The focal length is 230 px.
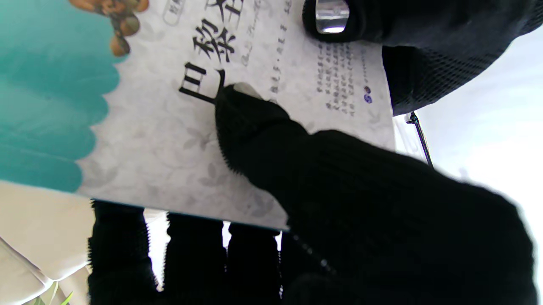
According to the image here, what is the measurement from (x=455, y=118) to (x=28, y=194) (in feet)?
4.904

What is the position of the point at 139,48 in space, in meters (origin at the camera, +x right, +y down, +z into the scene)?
(-0.039, -0.032, 0.072)

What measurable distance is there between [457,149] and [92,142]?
1.488 meters

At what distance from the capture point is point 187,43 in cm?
7.8

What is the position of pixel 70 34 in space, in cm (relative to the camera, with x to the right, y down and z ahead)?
(-5.5, -3.4, 6.5)

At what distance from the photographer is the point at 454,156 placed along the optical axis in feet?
3.825

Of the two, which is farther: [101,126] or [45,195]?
[45,195]

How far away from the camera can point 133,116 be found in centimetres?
6.8

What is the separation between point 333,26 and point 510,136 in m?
1.433

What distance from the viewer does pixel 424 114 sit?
1127 mm

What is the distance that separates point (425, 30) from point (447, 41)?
15 millimetres

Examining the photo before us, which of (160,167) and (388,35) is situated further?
(388,35)

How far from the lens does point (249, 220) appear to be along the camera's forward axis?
0.078 metres

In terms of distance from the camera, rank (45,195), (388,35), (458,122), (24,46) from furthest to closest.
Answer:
(458,122), (45,195), (388,35), (24,46)

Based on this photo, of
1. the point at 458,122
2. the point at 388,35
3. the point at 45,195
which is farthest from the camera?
the point at 458,122

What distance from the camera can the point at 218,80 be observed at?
8.0cm

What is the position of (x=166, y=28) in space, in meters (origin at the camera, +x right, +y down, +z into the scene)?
(-0.032, -0.041, 0.077)

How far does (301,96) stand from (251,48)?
0.091 ft

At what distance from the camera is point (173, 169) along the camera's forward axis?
70 mm

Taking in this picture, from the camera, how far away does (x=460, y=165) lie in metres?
1.178

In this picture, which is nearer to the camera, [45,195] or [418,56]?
[418,56]

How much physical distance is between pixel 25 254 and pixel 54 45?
1.560 ft

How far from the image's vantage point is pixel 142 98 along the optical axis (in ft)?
0.228
